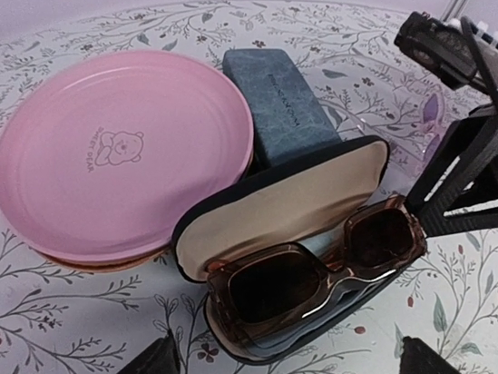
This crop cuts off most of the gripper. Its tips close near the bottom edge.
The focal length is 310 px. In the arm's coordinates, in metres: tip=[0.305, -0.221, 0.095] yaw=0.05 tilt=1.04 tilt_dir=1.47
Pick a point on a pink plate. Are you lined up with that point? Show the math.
Pink plate: at (131, 136)
Where the gripper would land, going straight down: (260, 364)
Error right in the image ≈ -0.105 m
Error up in the image ≈ 0.149 m
Image right, in the arm's axes = (cos(yaw), sin(yaw)) = (cos(0.05), sin(0.05)) = (0.999, 0.050)
Image up, in the arm's axes = (-sin(yaw), cos(yaw)) = (-0.050, 0.999)
Move = error right × image right + error up × image up = -0.105 × (0.999, 0.050) + 0.149 × (-0.050, 0.999) = (-0.112, 0.144) m
Target = tip + move = (0.305, -0.221) + (-0.112, 0.144) = (0.193, -0.077) m
Distance to move = √((-0.112)² + 0.144²) = 0.182 m
Lined up (within 0.02 m)? 0.182 ≥ 0.02, so no
